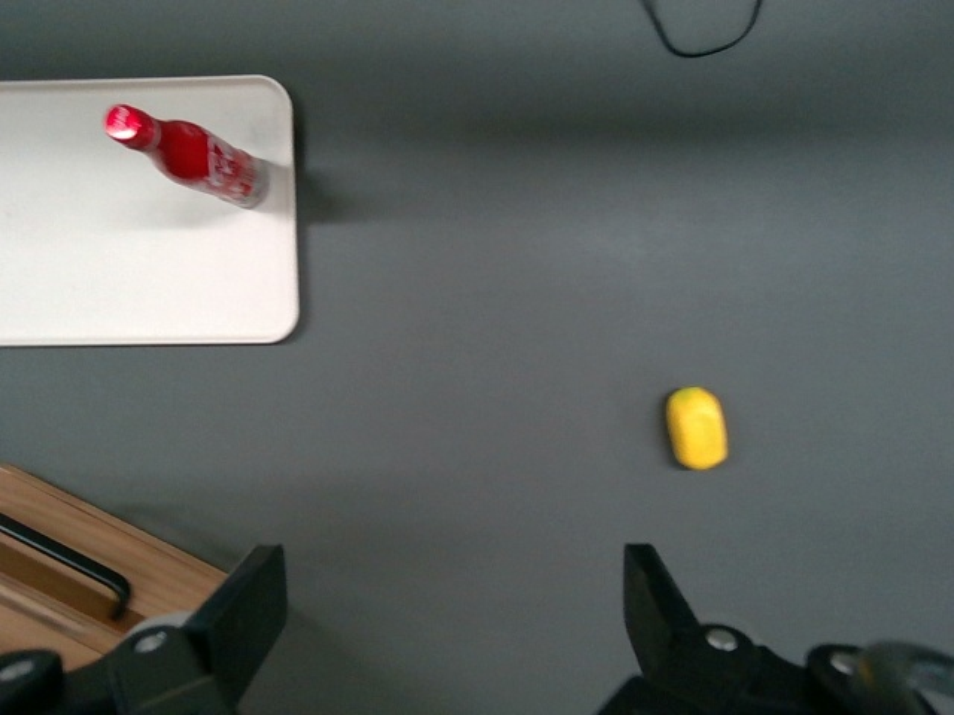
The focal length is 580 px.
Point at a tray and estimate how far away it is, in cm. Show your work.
Location: (121, 256)
Opposite edges: (146, 79), (149, 342)
Size in pixels = sqrt((149 - 146)**2 + (342 - 79)**2) = 263 px
Real size ~ 27.0 cm
Depth = focal length * real size / size in pixels = 580 * 27.0 / 263 = 59.5 cm
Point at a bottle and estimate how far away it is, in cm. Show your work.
Location: (187, 152)
Opposite edges: (173, 179), (199, 127)
Size in pixels = sqrt((199 - 173)**2 + (179 - 127)**2) = 58 px
Real size ~ 4.7 cm
Depth = focal length * real size / size in pixels = 580 * 4.7 / 58 = 47.0 cm
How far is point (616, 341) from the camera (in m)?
0.58
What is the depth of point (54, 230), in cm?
59.6
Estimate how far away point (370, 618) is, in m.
0.61
